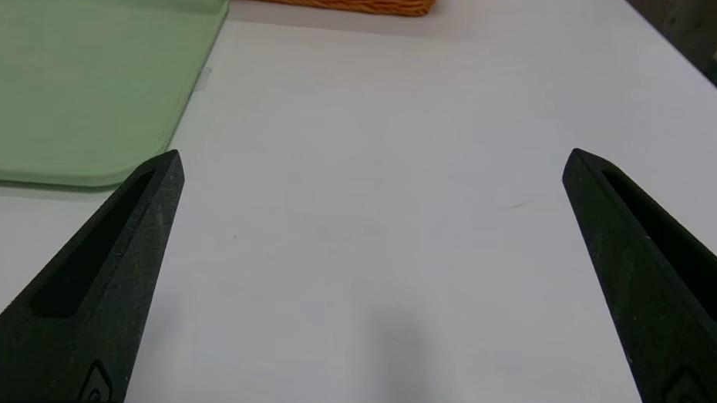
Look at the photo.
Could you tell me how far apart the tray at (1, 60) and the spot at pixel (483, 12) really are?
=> Around 40.8 cm.
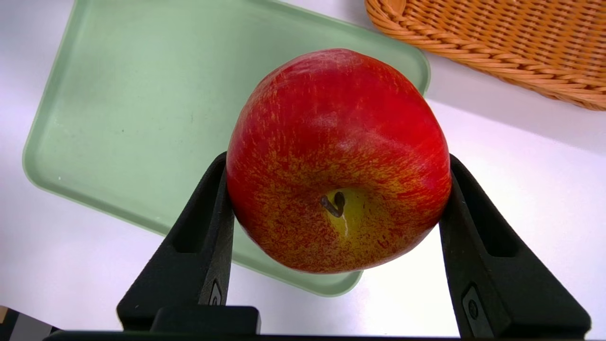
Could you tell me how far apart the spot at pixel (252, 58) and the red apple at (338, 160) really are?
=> Around 28.1 cm.
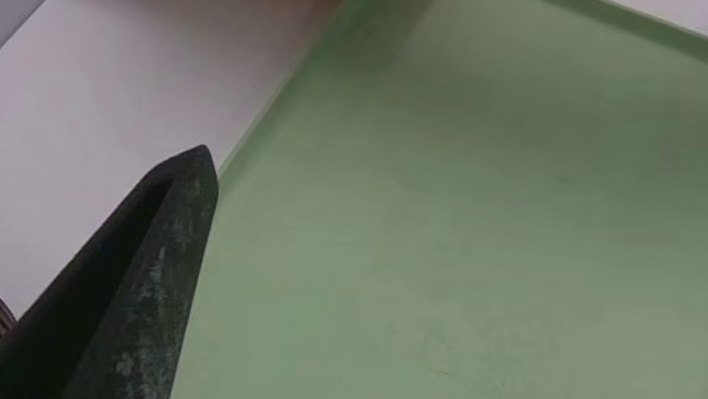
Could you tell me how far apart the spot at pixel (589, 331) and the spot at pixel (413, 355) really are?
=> Around 8.1 cm.
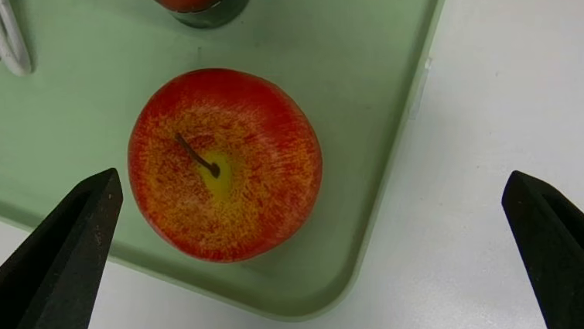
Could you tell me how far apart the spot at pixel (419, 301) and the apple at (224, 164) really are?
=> Around 11.9 cm.
